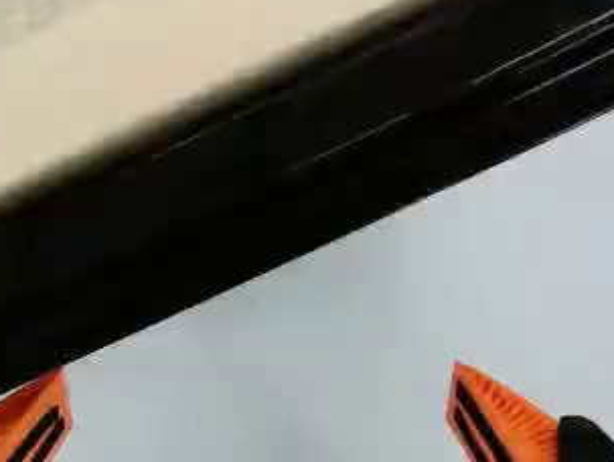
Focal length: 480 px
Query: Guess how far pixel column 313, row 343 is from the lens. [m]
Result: Pixel column 313, row 343 lies at roughly 0.879 meters from the camera.
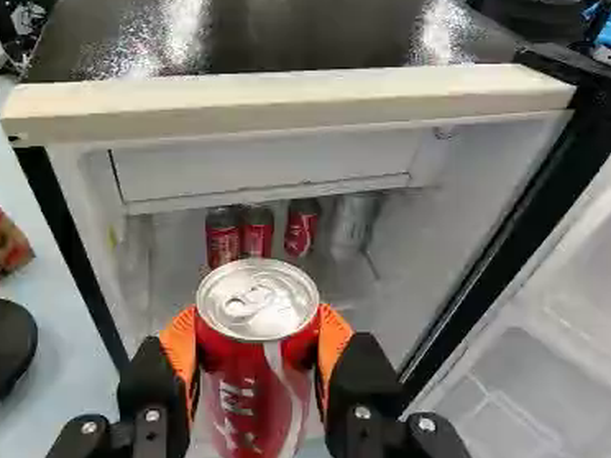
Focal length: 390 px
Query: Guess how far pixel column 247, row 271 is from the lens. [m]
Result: Pixel column 247, row 271 lies at roughly 0.189 meters from the camera.
